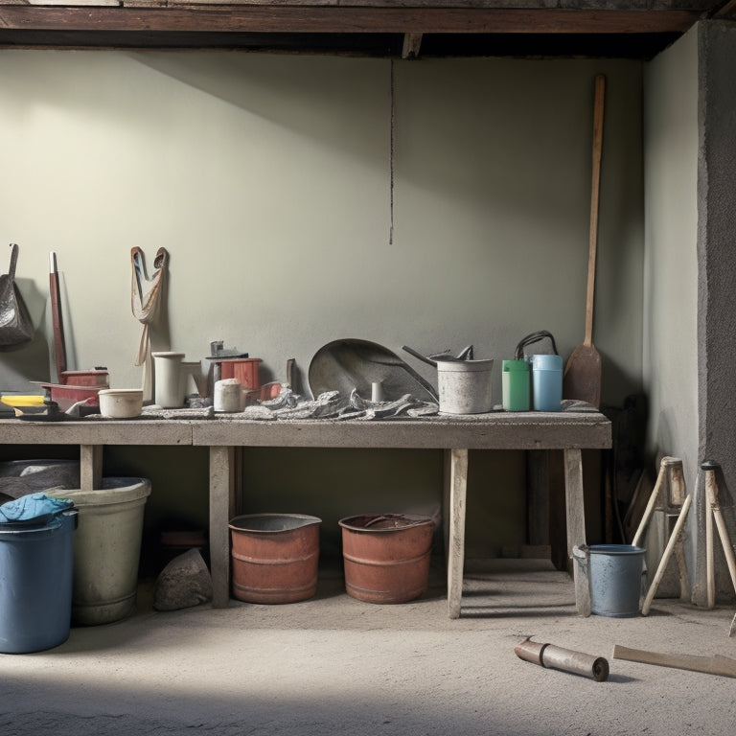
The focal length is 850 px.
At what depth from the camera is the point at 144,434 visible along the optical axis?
438cm

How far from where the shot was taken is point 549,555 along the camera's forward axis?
5.16m

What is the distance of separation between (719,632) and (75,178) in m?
4.36

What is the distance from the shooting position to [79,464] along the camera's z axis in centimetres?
480

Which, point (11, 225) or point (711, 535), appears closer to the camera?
point (711, 535)

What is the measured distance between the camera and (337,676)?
3.54 metres

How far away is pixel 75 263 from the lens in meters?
5.18

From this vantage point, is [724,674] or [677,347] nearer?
[724,674]

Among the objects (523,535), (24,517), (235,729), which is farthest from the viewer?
(523,535)

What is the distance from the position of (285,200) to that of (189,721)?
3.08 m

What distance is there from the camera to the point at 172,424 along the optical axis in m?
4.38

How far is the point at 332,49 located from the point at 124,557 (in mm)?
3152

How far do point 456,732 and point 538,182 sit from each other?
3304mm

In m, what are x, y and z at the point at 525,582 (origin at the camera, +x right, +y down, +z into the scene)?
(0.89, 1.21, 4.78)

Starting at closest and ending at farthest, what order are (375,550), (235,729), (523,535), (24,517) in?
(235,729), (24,517), (375,550), (523,535)

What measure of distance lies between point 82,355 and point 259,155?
163 centimetres

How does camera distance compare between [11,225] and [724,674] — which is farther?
[11,225]

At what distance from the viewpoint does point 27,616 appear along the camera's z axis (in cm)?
377

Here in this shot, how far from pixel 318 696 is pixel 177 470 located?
2.27 m

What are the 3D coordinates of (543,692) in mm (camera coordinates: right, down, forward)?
(695, 1281, 3346)

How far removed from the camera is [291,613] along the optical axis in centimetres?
437

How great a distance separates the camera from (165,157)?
5148mm

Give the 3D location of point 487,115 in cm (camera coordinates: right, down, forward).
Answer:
(72, -153, 513)
